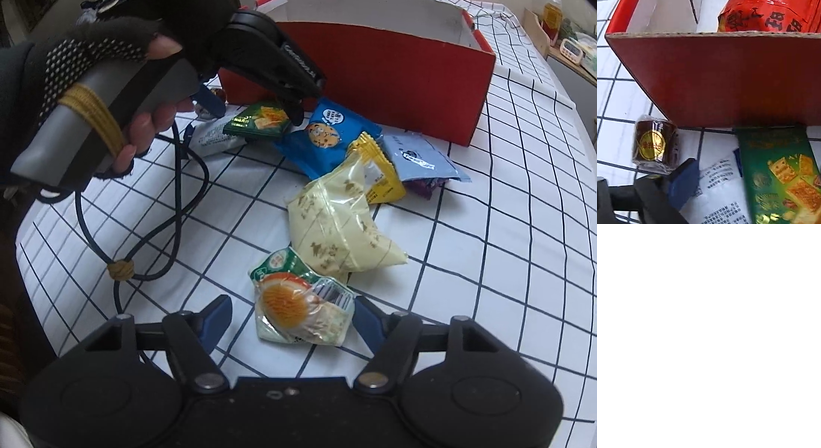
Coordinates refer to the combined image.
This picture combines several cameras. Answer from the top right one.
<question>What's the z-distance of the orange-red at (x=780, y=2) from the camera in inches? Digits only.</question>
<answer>5.4</answer>
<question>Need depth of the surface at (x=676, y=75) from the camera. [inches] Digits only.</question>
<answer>4.6</answer>
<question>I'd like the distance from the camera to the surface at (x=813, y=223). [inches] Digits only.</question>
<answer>4.7</answer>
